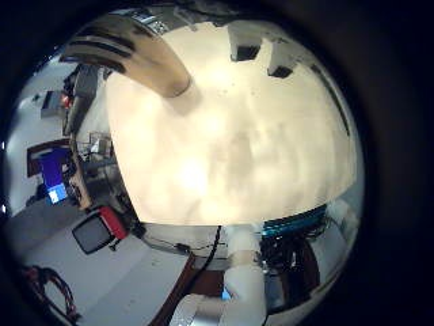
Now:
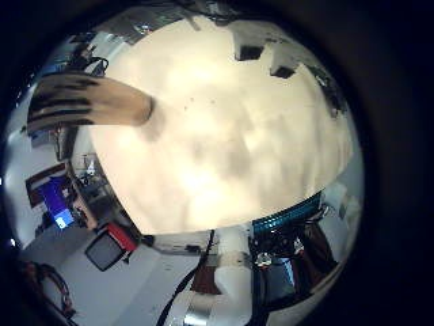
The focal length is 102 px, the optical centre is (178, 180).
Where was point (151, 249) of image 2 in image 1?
[140, 240]
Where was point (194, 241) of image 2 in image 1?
[186, 240]
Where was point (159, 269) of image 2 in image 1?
[144, 262]
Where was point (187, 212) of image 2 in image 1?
[200, 202]
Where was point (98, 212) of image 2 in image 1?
[93, 192]
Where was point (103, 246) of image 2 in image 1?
[92, 228]
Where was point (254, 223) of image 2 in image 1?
[265, 225]
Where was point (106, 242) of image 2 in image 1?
[96, 225]
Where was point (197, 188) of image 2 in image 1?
[219, 175]
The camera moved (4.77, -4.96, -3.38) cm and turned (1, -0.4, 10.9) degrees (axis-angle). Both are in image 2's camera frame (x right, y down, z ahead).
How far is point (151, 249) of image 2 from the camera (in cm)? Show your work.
In image 1: (140, 240)
Lens distortion: too large to triangulate
Depth by eye ≈ 185.1 cm
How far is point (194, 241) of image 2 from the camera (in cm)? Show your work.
In image 1: (186, 240)
Lens distortion: too large to triangulate
Depth by eye ≈ 138.7 cm
